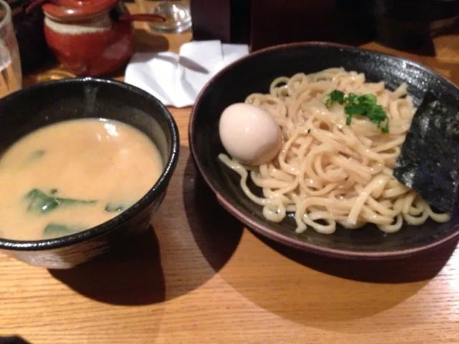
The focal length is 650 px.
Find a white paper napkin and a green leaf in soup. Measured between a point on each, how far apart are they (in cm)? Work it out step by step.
White paper napkin: pixel (181, 69), depth ≈ 67.9 cm
Green leaf in soup: pixel (49, 201), depth ≈ 48.1 cm
Offset in the image plane ≈ 15.2 cm
Depth offset = 67.9 − 48.1 = 19.8 cm
Total distance = √(offset in the image plane² + depth offset²) = √(15.2² + 19.8²) = 25.0 cm
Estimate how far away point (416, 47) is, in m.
0.738
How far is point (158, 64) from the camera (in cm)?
69.5
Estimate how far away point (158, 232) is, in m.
0.532
